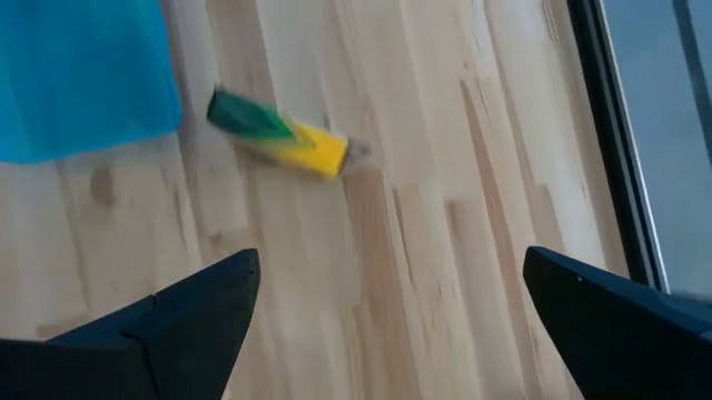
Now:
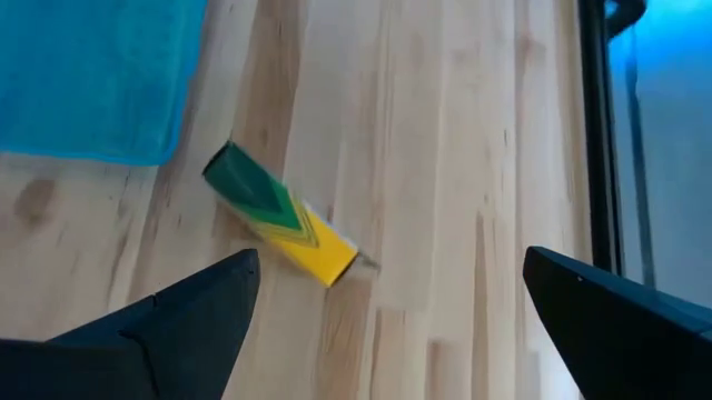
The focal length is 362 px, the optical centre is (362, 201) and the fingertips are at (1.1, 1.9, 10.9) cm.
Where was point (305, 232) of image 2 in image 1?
[300, 139]
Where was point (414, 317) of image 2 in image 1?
[426, 187]
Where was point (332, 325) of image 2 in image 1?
[358, 211]
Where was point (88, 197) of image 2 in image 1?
[137, 171]
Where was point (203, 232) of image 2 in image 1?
[232, 173]
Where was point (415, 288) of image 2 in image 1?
[420, 162]
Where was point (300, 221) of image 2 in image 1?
[293, 131]
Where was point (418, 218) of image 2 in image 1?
[405, 100]
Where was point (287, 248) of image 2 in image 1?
[294, 157]
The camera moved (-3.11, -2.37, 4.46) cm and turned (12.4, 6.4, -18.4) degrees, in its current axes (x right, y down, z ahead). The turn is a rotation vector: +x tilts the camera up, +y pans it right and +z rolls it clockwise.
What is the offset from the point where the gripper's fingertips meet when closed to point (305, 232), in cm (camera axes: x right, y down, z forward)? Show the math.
Same point in image 1: (300, 139)
Lens distortion: small
Corrected for the turn = (300, 139) rotated by (-12.4, -6.4, 18.4) degrees = (270, 193)
Disparity in y = 193 - 232 = -39 px
Pixels from centre = 193 - 201 = -8 px
Depth = (focal length · move down - pixels from centre · move ahead) / disparity = (362 · (-2.37) - (-8) · 4.46) / (-39) = (-857.94 - (-35.68)) / (-39) = -822.26 / (-39) = 21.1 cm
Right of the camera = (x - centre x) · depth / focal length = (305 - 362) · 21.1 / 362 = -3.3 cm
Down from the camera = (y - centre y) · depth / focal length = (232 - 201) · 21.1 / 362 = 1.8 cm
From the fingertips = (right, down, depth) - fingertips = (-3.3, 1.8, 21.1) - (1.1, 1.9, 10.9) = (-4.4, -0.1, 10.2) cm
Between the fingers? no
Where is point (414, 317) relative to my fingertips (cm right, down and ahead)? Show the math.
Same point in image 1: (426, 187)
Lens distortion: small
Corrected for the turn = (426, 187) rotated by (-12.4, -6.4, 18.4) degrees = (375, 279)
Disparity in x = 375 - 414 = -39 px
Pixels from centre = 375 - 362 = 13 px
Depth = (focal length · move right - pixels from centre · move ahead) / disparity = (362 · (-3.11) - 13 · 4.46) / (-39) = (-1125.82 - 57.98) / (-39) = -1183.8 / (-39) = 30.4 cm
Right of the camera = (x - centre x) · depth / focal length = (414 - 362) · 30.4 / 362 = 4.4 cm
Down from the camera = (y - centre y) · depth / focal length = (317 - 201) · 30.4 / 362 = 9.7 cm
From the fingertips = (right, down, depth) - fingertips = (4.4, 9.7, 30.4) - (1.1, 1.9, 10.9) = (3.3, 7.8, 19.5) cm
Between the fingers? no
